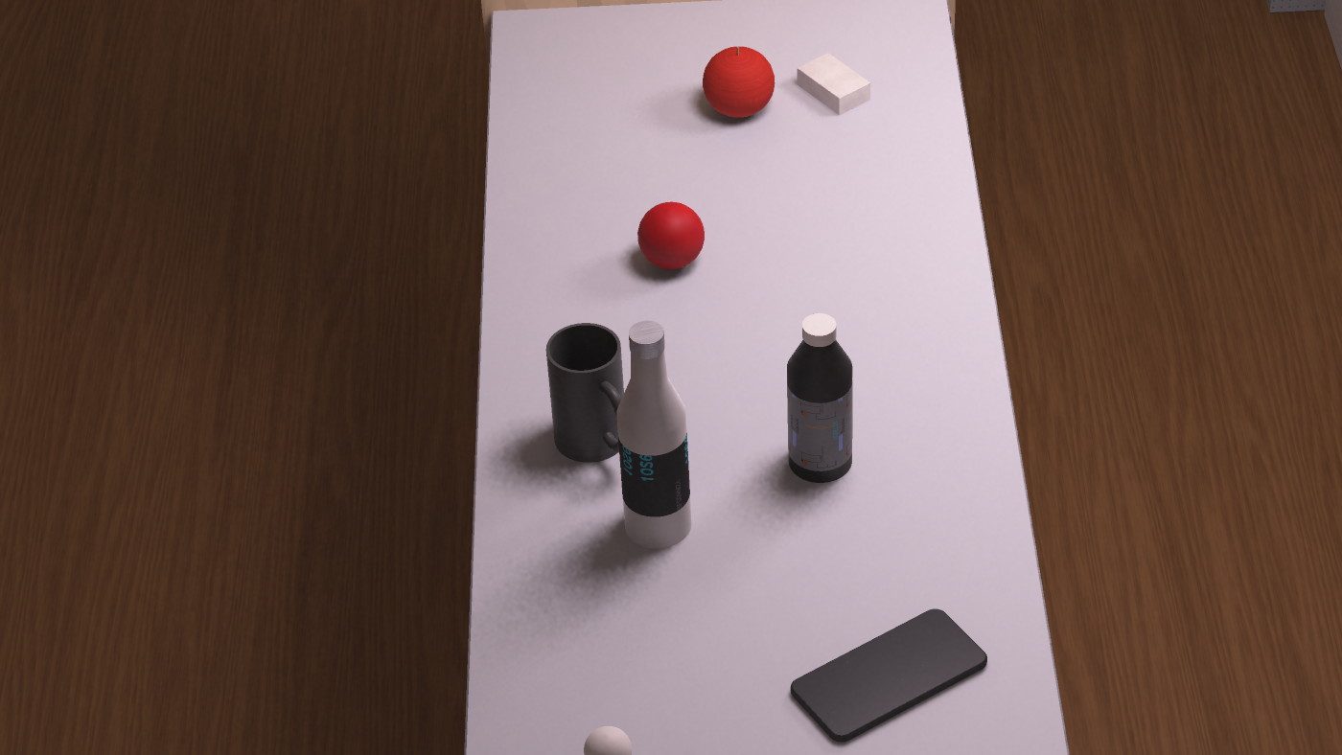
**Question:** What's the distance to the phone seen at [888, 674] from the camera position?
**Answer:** 2.48 m

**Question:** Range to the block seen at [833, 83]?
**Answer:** 3.07 m

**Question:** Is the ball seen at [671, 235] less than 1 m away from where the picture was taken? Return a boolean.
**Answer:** false

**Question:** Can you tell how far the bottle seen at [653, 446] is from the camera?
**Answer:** 2.53 m

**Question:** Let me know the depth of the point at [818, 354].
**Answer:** 2.58 m

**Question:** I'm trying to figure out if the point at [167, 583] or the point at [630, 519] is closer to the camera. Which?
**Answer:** the point at [630, 519]

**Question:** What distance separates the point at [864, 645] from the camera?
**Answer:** 2.51 m

